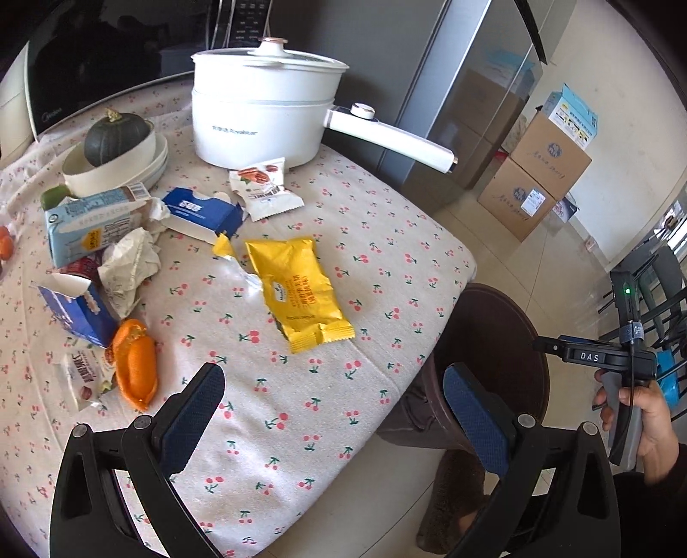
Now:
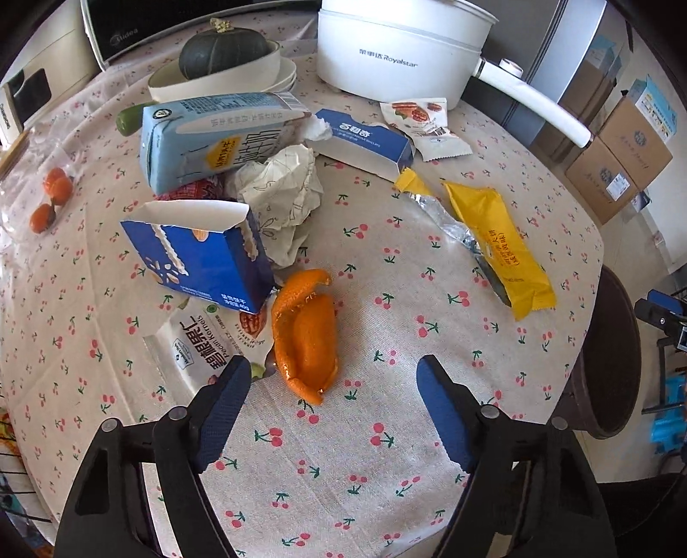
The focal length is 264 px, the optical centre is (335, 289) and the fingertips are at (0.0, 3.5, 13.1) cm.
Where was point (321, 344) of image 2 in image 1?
[141, 370]
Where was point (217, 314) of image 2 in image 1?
[92, 350]
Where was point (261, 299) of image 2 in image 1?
[110, 340]
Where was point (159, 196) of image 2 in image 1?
[60, 268]
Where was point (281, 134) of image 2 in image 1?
[132, 220]
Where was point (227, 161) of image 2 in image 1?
[97, 244]
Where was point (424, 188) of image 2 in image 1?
[229, 250]
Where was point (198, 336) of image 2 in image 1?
[80, 363]
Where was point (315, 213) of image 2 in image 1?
[154, 277]
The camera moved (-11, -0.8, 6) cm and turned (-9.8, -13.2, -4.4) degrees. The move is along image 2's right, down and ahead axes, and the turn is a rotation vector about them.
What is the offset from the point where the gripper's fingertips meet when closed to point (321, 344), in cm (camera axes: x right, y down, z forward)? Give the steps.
Same point in image 1: (141, 370)
Lens distortion: too large to triangulate
Estimated depth ≈ 14.1 cm
Right of the camera = (x - centre x) × depth / focal length = (321 - 335) × 14.1 / 264 = -0.7 cm
Down from the camera = (y - centre y) × depth / focal length = (344 - 289) × 14.1 / 264 = 2.9 cm
From the fingertips = (right, down, depth) - fingertips = (-0.7, 2.9, 14.1) - (0.0, 3.5, 13.1) = (-0.7, -0.6, 1.0) cm
Would the fingertips close on that exact spot? maybe
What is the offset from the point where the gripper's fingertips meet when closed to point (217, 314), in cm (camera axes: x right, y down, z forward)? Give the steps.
Same point in image 1: (92, 350)
Lens distortion: too large to triangulate
Estimated depth ≈ 15.3 cm
Right of the camera ≈ -7.4 cm
Down from the camera ≈ 1.6 cm
From the fingertips = (right, down, depth) - fingertips = (-7.4, 1.6, 15.3) - (0.0, 3.5, 13.1) = (-7.4, -1.9, 2.2) cm
Would the fingertips close on that exact spot? no
